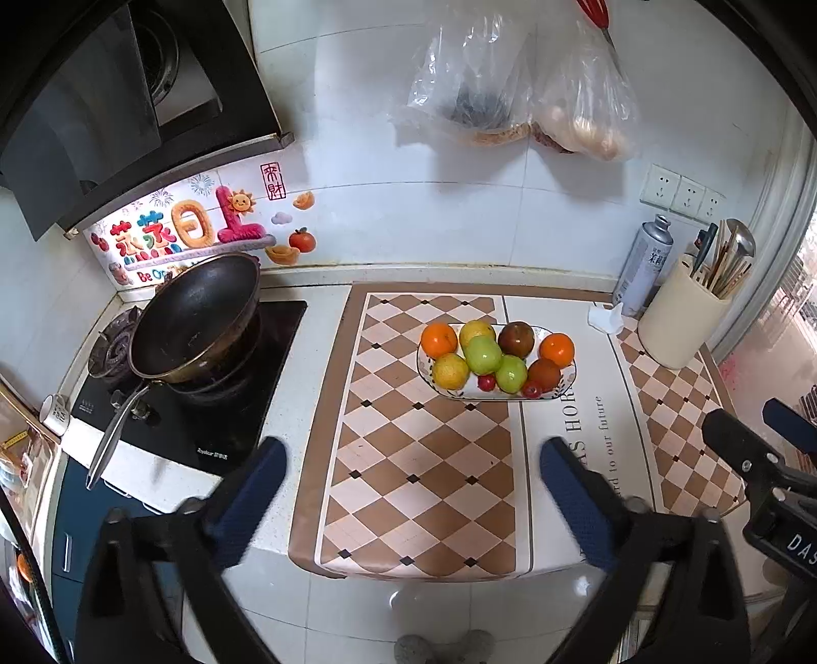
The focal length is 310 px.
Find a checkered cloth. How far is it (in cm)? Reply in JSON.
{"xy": [421, 492], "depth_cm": 40.3}
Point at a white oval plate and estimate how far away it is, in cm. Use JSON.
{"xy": [469, 393], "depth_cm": 48.9}
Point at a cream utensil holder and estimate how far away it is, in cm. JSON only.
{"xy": [665, 321], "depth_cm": 46.8}
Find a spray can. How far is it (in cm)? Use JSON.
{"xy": [653, 240], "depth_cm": 45.5}
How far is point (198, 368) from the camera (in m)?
0.399
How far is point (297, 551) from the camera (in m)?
0.345
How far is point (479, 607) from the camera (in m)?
0.808
